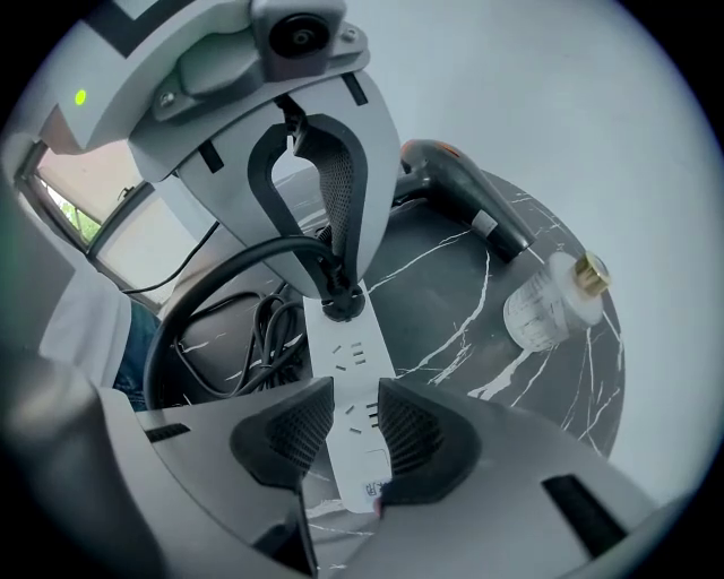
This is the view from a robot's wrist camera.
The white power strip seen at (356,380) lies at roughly 110 mm from the camera.
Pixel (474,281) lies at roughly 174 mm from the camera.
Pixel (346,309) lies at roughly 125 mm from the camera.
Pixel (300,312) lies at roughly 169 mm from the camera.
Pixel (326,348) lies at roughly 124 mm from the camera.
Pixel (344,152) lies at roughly 82 mm from the camera.
